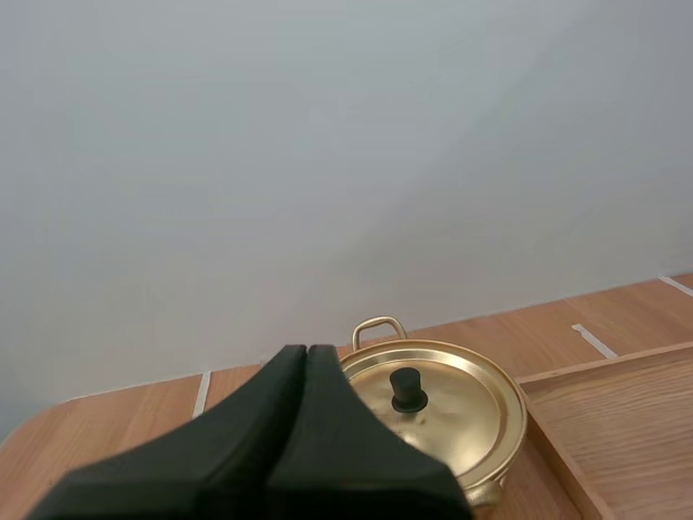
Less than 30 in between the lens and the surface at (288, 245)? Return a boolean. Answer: True
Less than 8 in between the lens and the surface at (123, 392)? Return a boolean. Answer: False
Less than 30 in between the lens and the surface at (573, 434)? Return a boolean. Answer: True
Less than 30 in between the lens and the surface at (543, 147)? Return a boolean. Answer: True
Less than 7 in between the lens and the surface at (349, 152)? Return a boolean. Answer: False
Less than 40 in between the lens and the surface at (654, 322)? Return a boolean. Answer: True
